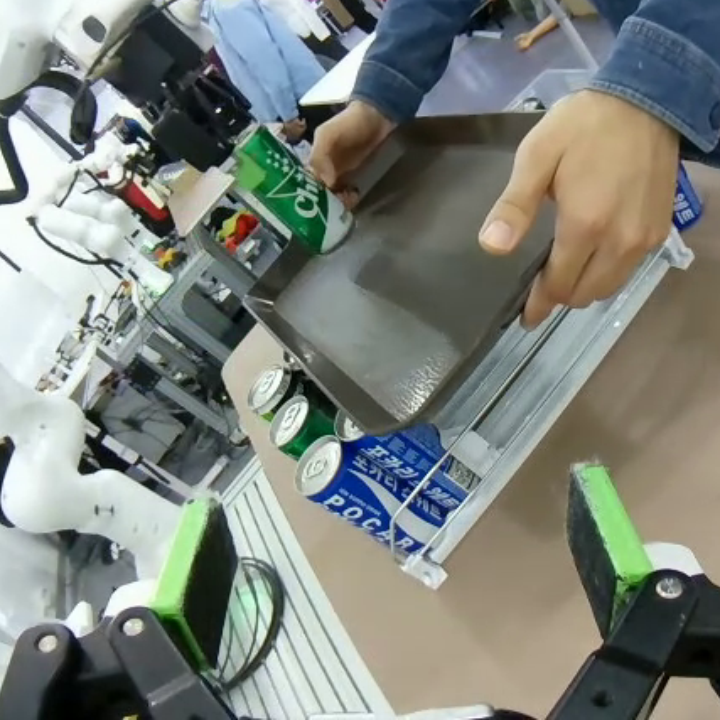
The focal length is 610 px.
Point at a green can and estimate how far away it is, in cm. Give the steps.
Location: (300, 204)
Edge pixels: (271, 213), (310, 174)
Apparent span = sqrt((310 - 271)^2 + (213 - 174)^2) = 55 px
Real span ≈ 4.9 cm
Distance = focal length * real span / apparent span = 610 * 4.9 / 55 = 54.3 cm
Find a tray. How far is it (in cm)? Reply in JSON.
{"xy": [386, 319], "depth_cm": 50.3}
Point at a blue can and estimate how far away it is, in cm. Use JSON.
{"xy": [327, 479], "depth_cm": 43.7}
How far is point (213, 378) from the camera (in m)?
2.883
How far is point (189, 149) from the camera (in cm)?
44.1
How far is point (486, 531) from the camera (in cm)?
49.7
